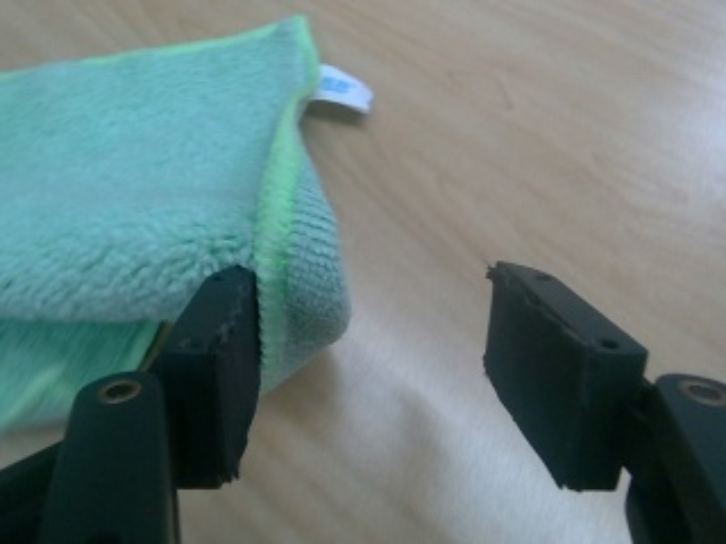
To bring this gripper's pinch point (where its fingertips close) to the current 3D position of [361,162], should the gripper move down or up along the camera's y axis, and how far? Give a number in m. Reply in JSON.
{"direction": "up", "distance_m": 0.049}

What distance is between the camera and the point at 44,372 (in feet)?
0.476

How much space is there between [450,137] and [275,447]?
5.29 inches

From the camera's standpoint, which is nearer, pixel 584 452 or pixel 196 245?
pixel 584 452

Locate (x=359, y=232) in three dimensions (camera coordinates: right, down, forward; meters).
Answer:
(-0.001, -0.014, 0.179)

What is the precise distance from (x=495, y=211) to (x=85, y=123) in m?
0.161

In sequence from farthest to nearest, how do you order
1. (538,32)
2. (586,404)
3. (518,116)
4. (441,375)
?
(538,32) > (518,116) > (441,375) > (586,404)

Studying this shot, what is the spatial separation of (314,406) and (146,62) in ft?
0.517

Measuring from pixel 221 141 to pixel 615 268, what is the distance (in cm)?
14.6

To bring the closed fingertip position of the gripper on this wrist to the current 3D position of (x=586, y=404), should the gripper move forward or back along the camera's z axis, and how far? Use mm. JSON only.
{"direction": "back", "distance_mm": 48}

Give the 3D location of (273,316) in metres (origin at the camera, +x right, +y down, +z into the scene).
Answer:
(-0.020, 0.010, 0.111)

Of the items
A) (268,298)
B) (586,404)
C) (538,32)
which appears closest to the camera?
(586,404)

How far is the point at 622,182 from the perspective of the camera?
0.193m

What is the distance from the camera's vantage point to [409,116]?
0.670 ft

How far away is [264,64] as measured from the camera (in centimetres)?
19.4

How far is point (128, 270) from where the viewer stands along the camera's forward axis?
131 millimetres

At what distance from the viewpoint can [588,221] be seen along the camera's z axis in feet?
0.607

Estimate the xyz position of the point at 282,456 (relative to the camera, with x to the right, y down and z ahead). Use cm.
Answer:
(-2.4, 5.5, 14.4)

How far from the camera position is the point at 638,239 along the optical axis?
0.182 metres

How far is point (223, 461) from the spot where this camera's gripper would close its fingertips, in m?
0.050

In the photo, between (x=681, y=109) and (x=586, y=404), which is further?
(x=681, y=109)

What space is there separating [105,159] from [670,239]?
207mm

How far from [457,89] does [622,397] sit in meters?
0.175

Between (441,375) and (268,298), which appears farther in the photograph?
(441,375)

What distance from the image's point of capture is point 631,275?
6.92 inches

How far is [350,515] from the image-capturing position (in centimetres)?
13.8

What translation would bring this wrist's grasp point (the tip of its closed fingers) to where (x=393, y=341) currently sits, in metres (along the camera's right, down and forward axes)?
(0.008, 0.016, 0.049)
